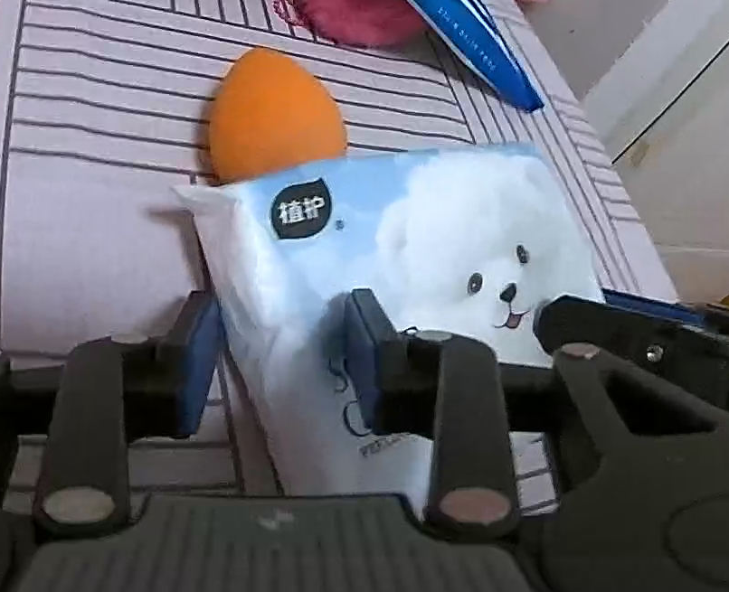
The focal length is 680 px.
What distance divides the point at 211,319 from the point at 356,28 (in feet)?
0.541

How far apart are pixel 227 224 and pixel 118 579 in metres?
0.113

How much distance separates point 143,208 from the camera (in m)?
0.179

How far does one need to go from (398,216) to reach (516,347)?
5.9 cm

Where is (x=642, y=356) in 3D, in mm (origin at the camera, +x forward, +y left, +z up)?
(191, -83, -21)

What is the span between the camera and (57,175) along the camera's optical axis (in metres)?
0.169

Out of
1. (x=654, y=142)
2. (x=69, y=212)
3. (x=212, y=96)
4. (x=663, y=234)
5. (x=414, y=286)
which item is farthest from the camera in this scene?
(x=663, y=234)

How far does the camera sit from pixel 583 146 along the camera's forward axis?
325 millimetres

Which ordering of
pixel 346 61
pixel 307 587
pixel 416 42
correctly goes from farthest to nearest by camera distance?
pixel 416 42 > pixel 346 61 > pixel 307 587

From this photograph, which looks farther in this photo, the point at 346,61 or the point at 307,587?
the point at 346,61

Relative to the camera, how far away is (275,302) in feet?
0.513

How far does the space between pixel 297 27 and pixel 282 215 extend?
5.10 inches

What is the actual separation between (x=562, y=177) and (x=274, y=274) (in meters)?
0.186

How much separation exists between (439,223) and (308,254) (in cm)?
4.8

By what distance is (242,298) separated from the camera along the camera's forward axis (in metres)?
0.156

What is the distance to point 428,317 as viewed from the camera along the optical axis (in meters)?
0.190

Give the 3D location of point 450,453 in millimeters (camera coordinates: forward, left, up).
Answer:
(80, -11, -19)

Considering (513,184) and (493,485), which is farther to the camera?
(513,184)

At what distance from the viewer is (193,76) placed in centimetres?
21.4

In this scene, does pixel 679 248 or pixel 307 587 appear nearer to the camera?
pixel 307 587

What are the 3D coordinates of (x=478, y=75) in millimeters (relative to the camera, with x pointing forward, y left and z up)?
(286, -52, 96)

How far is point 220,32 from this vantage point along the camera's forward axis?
231 mm

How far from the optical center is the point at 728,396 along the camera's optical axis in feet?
0.525
